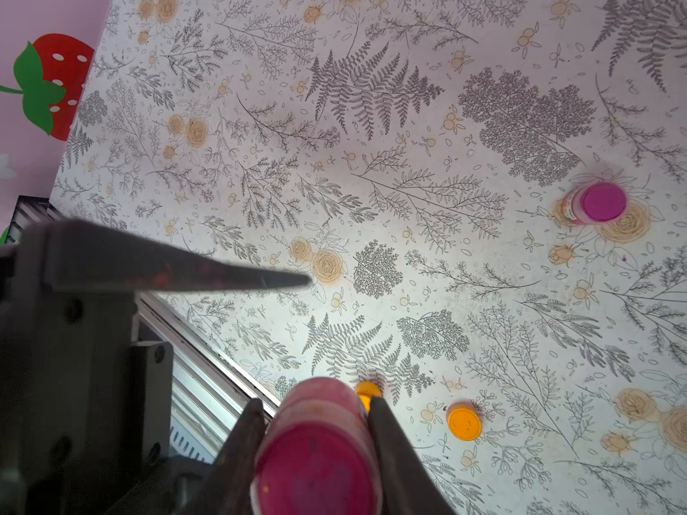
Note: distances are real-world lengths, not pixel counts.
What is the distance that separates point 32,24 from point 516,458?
33.36 inches

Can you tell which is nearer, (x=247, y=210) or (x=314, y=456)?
(x=314, y=456)

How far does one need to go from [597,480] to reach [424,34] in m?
0.461

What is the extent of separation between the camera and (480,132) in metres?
0.319

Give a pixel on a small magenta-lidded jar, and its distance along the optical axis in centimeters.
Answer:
(600,203), 27.3 centimeters

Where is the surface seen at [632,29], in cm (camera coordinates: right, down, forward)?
(26.4, -19.6, 29.2)

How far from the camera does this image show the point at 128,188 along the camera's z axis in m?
0.425

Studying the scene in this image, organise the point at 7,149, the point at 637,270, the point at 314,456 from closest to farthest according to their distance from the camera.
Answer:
the point at 314,456 < the point at 637,270 < the point at 7,149

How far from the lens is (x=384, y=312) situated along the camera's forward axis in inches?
13.70

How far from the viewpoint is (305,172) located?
1.180 ft

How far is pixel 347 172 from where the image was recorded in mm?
349

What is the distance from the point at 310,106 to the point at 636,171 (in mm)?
332

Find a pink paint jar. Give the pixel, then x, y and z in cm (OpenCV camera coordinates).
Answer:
[316,450], at (-0.7, 4.1, 6.6)

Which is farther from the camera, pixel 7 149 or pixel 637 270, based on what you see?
pixel 7 149

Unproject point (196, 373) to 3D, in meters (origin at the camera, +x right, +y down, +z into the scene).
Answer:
(-0.221, 0.161, 0.412)

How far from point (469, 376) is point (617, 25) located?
0.347 meters

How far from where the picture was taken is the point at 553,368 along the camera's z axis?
1.037 ft

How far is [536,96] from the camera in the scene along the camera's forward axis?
0.308m

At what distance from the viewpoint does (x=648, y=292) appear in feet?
0.978
